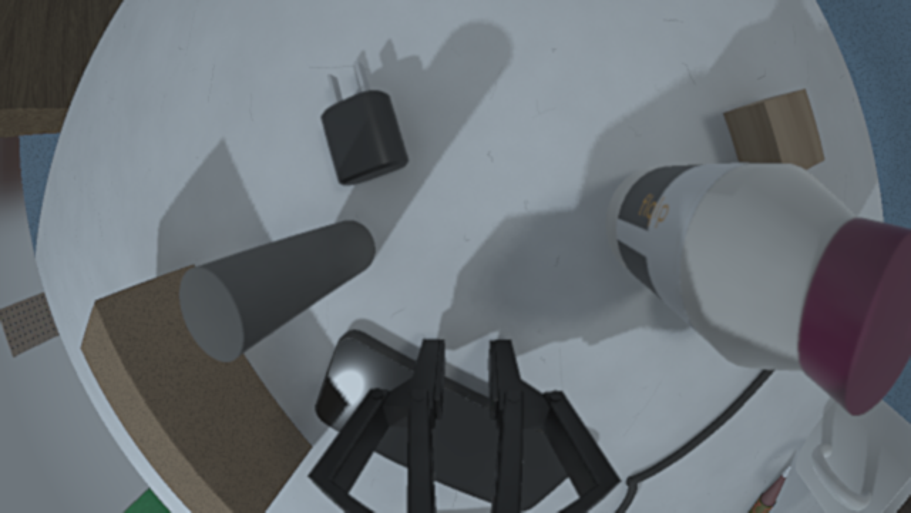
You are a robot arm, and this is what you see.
**Question:** In a straight line, how far is the cylinder from the fingertips? No need to be exact.
**Answer:** 4 inches

**Question:** Should the end effector go left or right so it's aligned with the plug?
**Answer:** left

**Question:** Operator check: the bottle left or right of TCP?
**Answer:** right

**Question:** Can you confirm the cube at [776, 131] lies to the right of the end effector? Return a boolean.
**Answer:** true

**Question:** How far should you strafe to line up with the box at [190, 402]? No need to be exact.
**Answer:** left 5 inches

**Question:** Which way should I jog the tool to line it up with point [412, 352], left or right?
**Answer:** left

